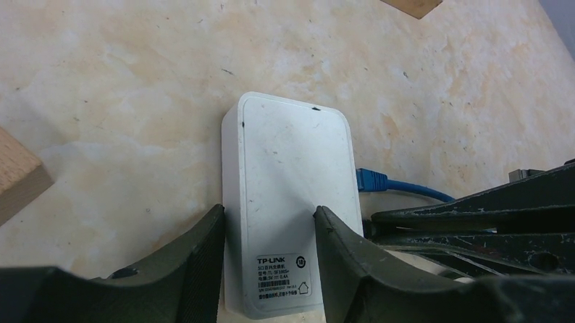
distance from fingertips to the wooden block at column 4, row 175: 0.101 m
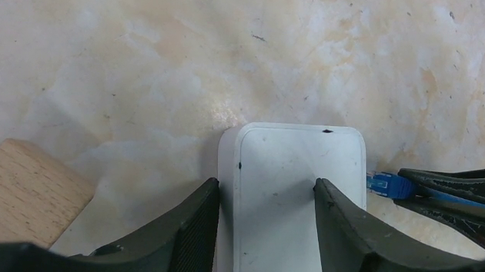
distance from fingertips to the small wood block: 0.091 m
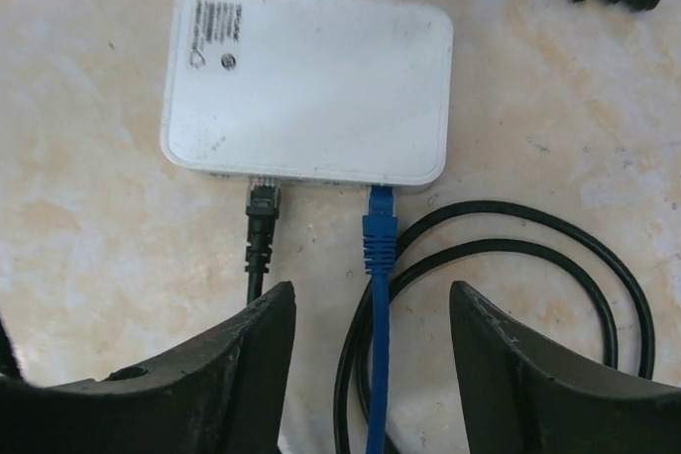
distance from fingertips to the white rectangular plastic switch box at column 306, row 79: 0.080 m
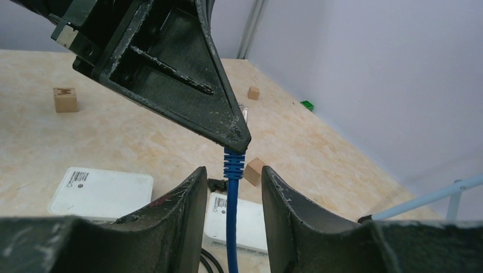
distance from fingertips to the wooden block at column 252, row 173: 0.262 m
